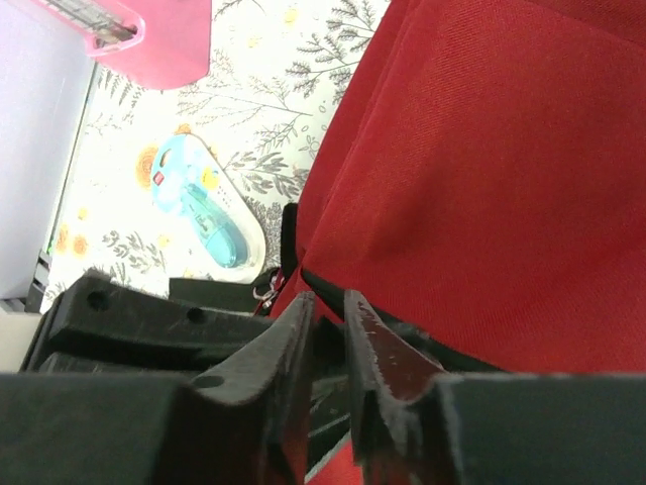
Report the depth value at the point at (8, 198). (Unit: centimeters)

55.1

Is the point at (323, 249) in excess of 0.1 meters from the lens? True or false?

True.

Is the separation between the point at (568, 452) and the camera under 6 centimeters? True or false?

True.

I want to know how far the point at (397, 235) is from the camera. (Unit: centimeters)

21.0

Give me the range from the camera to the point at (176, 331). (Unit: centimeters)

14.8

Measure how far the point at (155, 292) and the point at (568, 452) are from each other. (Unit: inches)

17.4

